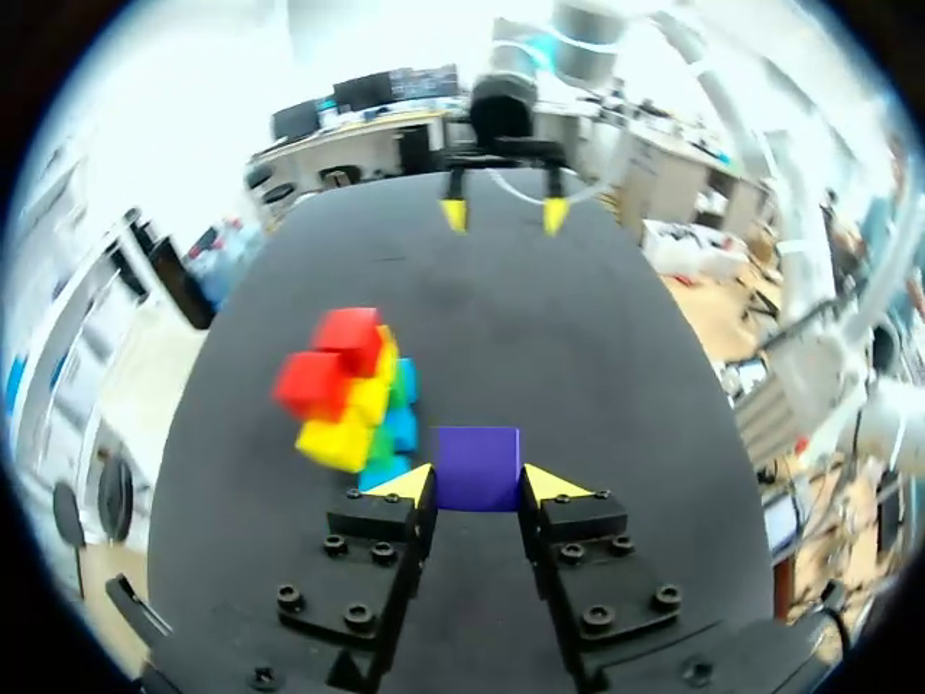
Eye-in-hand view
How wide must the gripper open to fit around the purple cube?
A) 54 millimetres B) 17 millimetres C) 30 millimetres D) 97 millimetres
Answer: C
